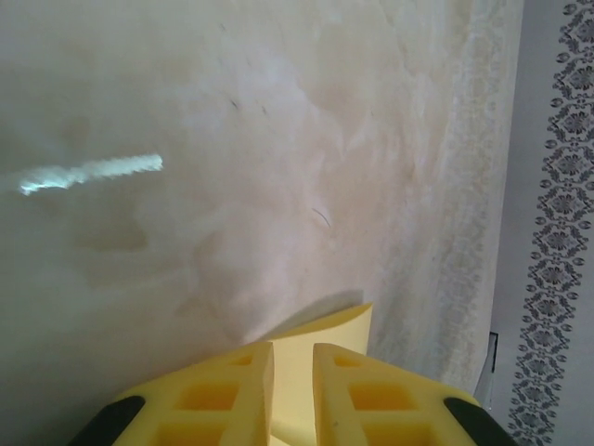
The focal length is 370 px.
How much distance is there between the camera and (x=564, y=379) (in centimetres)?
62.7

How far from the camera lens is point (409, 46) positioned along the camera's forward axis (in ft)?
0.541

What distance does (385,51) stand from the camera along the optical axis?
145 millimetres

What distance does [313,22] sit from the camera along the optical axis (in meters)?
0.104

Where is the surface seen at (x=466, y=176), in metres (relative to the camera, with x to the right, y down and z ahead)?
(0.142, -0.041, 0.295)

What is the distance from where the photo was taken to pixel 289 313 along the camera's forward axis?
11.3cm

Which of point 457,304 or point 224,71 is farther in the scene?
point 457,304

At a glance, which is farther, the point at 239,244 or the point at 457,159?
the point at 457,159

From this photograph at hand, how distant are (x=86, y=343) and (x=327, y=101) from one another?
0.303ft

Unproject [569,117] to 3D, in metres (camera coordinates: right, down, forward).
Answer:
(0.402, -0.156, 0.521)

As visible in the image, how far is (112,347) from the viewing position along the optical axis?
2.66 inches

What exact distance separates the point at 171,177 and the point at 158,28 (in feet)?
0.090

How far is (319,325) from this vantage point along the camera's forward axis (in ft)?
0.413

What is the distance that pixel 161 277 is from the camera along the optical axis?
74 mm

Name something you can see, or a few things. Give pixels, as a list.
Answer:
- paper (325, 339)

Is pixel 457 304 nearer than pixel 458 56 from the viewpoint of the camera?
No

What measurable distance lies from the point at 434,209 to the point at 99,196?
208 millimetres

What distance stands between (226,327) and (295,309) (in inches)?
1.19
